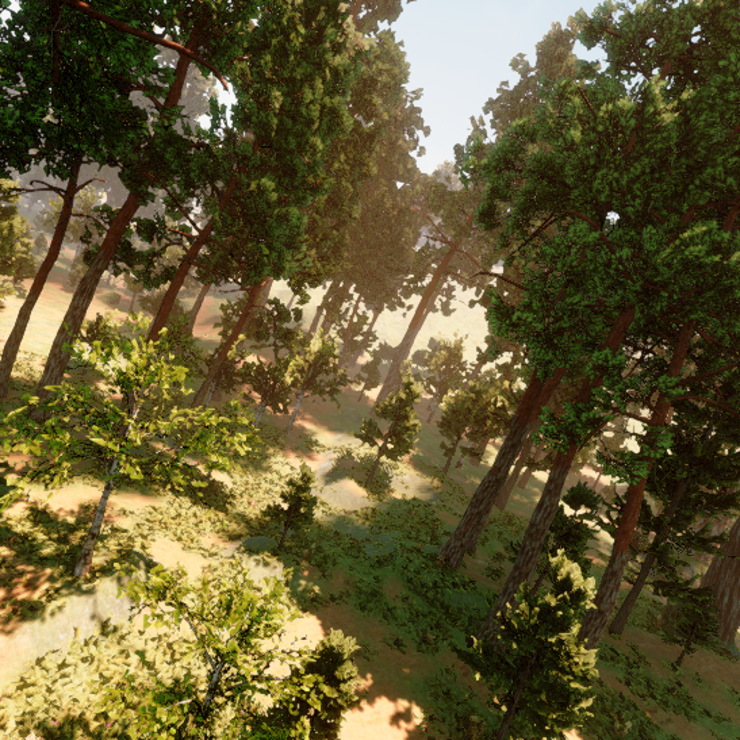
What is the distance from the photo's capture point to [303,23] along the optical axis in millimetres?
18140

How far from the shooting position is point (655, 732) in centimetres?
1610

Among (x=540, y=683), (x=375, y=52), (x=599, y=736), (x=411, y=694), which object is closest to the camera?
(x=540, y=683)

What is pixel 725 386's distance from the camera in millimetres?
18842

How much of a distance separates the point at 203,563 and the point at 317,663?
7.20 m

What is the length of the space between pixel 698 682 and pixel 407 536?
13.7 m

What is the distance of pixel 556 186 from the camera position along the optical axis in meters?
18.1

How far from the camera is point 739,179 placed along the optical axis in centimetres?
1445

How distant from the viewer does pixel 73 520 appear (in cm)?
1527

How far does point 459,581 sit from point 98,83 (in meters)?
23.8

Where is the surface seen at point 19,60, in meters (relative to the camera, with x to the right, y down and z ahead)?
(-14.60, -12.90, 17.12)

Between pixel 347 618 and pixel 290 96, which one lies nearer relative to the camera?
pixel 347 618

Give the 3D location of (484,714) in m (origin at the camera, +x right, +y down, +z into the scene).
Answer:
(3.59, 10.85, 14.09)

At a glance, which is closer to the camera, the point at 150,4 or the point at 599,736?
the point at 599,736

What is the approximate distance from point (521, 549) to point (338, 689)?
29.9 ft

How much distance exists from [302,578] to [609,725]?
1163 centimetres

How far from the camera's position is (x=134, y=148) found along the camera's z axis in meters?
20.3

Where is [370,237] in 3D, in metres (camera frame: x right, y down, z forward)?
(-0.10, -15.71, 50.78)

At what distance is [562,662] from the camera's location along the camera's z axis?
11.6 meters

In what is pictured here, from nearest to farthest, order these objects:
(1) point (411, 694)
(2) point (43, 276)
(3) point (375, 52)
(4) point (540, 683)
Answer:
1. (4) point (540, 683)
2. (1) point (411, 694)
3. (2) point (43, 276)
4. (3) point (375, 52)

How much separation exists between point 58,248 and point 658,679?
3450 centimetres

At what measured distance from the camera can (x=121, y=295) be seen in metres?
63.8

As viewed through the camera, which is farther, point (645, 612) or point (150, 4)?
point (645, 612)
